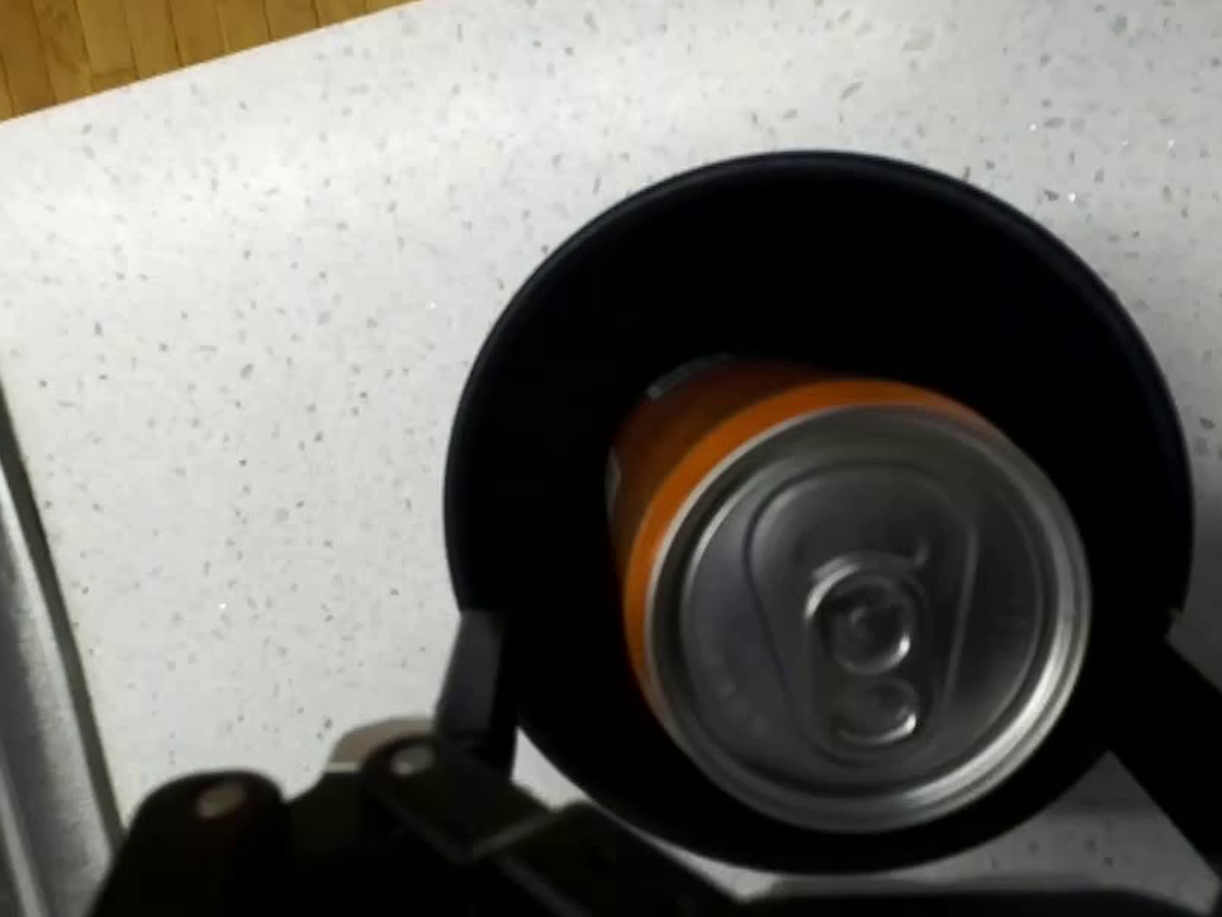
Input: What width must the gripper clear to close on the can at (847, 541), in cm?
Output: 5.8 centimeters
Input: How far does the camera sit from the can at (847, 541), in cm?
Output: 13.3 centimeters
